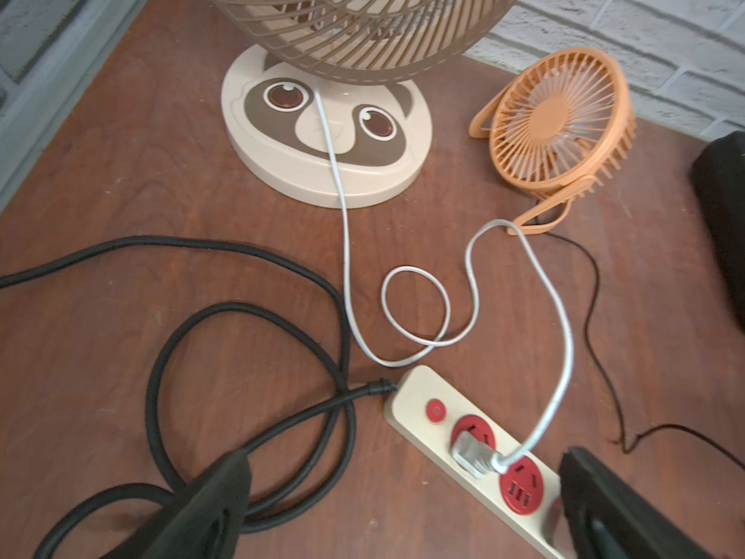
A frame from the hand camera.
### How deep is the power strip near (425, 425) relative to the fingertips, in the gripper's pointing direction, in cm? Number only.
10.7

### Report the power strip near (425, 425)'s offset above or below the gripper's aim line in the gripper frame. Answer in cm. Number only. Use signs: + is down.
11.7

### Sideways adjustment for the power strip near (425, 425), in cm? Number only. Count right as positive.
1.3

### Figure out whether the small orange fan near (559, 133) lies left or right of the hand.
right

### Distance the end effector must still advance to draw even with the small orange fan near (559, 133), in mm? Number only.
272

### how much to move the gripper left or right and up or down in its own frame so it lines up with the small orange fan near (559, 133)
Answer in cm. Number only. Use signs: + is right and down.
[14.4, -5.6]

